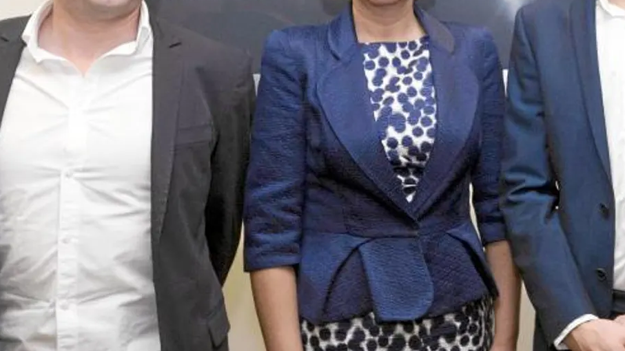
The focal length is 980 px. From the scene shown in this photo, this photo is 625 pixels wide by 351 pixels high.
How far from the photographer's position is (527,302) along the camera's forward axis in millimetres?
3302

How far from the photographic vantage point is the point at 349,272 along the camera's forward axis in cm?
185

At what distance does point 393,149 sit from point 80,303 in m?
0.61

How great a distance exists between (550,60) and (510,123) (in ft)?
0.48

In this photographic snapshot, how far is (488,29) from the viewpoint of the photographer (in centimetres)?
220

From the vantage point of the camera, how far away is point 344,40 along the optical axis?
1925 mm

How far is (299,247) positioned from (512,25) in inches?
37.9

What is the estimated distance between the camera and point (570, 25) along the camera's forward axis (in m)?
1.81

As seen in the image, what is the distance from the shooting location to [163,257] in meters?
1.74

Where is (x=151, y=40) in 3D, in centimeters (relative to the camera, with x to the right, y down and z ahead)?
(-29, -25, 184)

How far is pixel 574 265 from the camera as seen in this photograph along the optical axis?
173 cm

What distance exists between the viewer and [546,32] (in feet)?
6.03

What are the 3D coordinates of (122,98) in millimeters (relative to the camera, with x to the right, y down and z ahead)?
(-330, -137, 1779)

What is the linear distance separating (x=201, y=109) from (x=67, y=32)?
0.88 feet

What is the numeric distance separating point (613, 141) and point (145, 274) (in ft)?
2.86

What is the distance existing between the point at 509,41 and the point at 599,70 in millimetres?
760

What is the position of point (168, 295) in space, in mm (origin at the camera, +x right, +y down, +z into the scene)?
(-244, 206, 1747)

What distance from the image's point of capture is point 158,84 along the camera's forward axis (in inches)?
70.2
